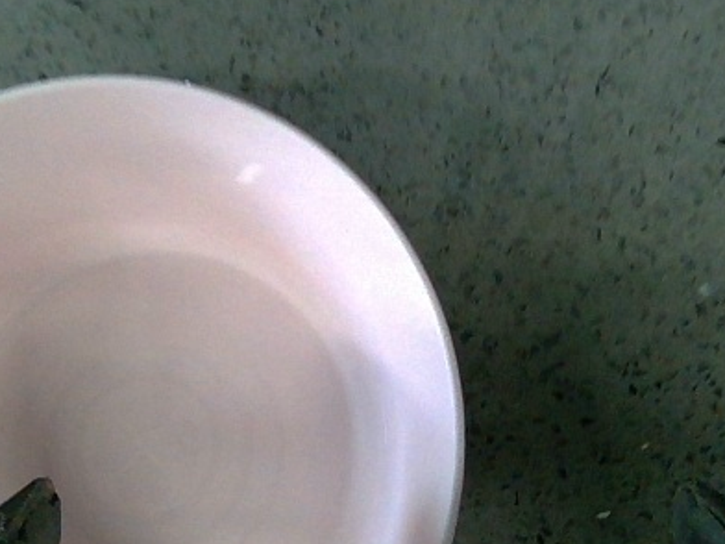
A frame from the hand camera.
[INFO] viewer distance to point <466, 345> (mm): 148
[INFO] distance from camera to point <670, 226> (mm): 156
[INFO] point <696, 213> camera distance (mm): 157
[INFO] straight-line distance point <603, 141> to point <670, 226> (mm): 22
[INFO] point <688, 215> depth value (mm): 157
[INFO] point <603, 141> depth (mm): 162
[INFO] point <6, 4> observed depth (mm): 174
[INFO] viewer distance to point <159, 17> (mm): 172
